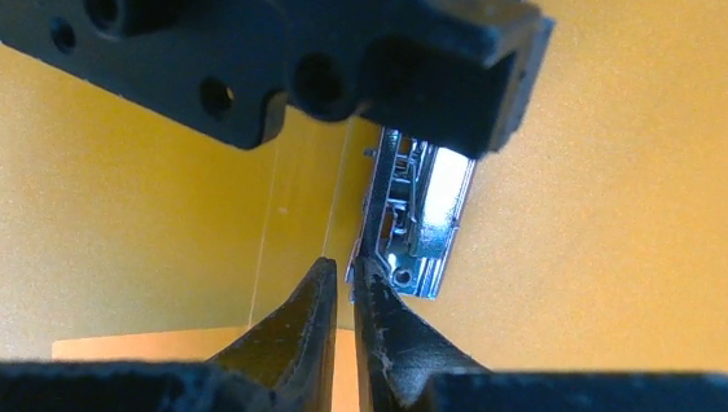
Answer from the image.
**Question:** What's the distance from my viewpoint to the spot at pixel (48, 320), in metres? Use a full sentence.
**Answer:** From the lens, the spot at pixel (48, 320) is about 0.160 m away.

**Question:** distance the spot at pixel (360, 205) and the spot at pixel (48, 320)
In metres, please. Use a full sentence.
**Answer:** Measured point to point, the spot at pixel (360, 205) and the spot at pixel (48, 320) are 0.098 m apart.

**Question:** What depth would a depth sensor at the camera report for the spot at pixel (697, 193), in metres? Use a full sentence.
**Answer:** Measured from the camera, the spot at pixel (697, 193) is 0.166 m away.

**Question:** What's the range from the camera to the spot at pixel (233, 271), in metres? Tell me briefly.
**Answer:** The depth of the spot at pixel (233, 271) is 0.160 m.

**Question:** Tell me the distance from the camera to the spot at pixel (500, 204). In metres, please. Use a full sentence.
**Answer:** The range from the camera to the spot at pixel (500, 204) is 0.159 m.

**Question:** What's the spatial distance between the spot at pixel (500, 204) and the spot at pixel (233, 271), in metres? Use a full sentence.
**Answer:** The direct distance between the spot at pixel (500, 204) and the spot at pixel (233, 271) works out to 0.078 m.

**Question:** Range to the spot at pixel (527, 161), in metres? Use a full sentence.
**Answer:** By my estimate, the spot at pixel (527, 161) is 0.155 m from the camera.

